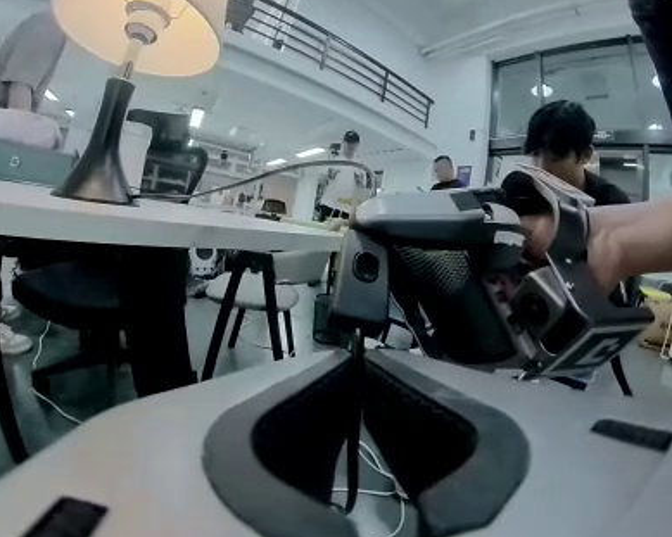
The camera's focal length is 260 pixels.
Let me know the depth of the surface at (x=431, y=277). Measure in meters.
0.159 m.
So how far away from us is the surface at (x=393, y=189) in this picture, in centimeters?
536.6 cm.
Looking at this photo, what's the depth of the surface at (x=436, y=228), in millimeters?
135 mm.
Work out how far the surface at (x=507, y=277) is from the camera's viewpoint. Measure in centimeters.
15.5 cm.
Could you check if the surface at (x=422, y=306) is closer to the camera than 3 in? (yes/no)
No.
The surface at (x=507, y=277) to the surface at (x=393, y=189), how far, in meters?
5.597 m.
